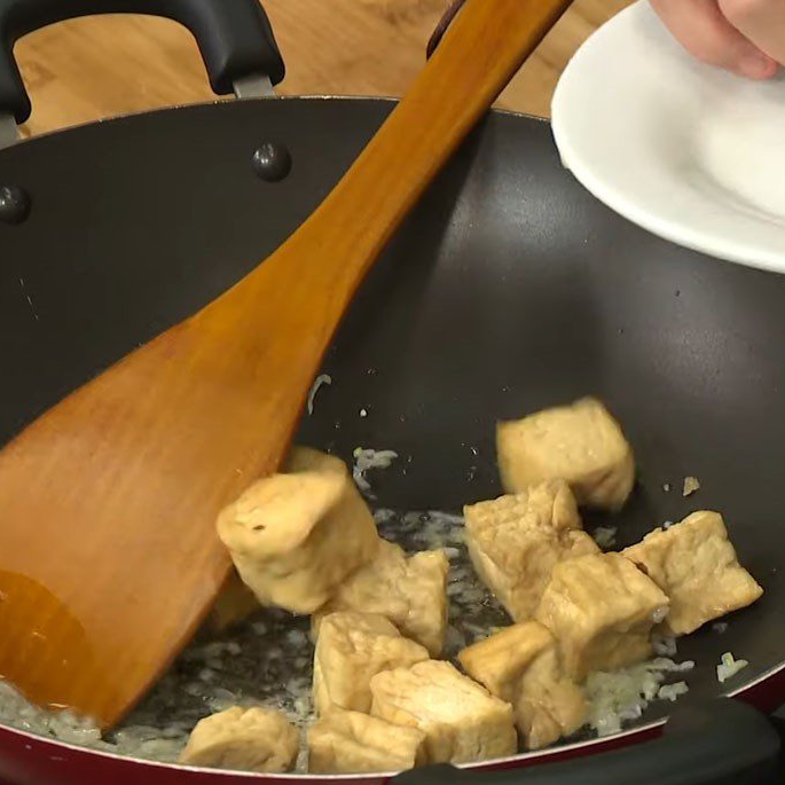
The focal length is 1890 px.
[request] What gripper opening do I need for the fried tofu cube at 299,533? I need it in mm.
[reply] 46 mm
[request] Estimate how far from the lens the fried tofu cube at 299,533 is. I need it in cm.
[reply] 62.9 cm
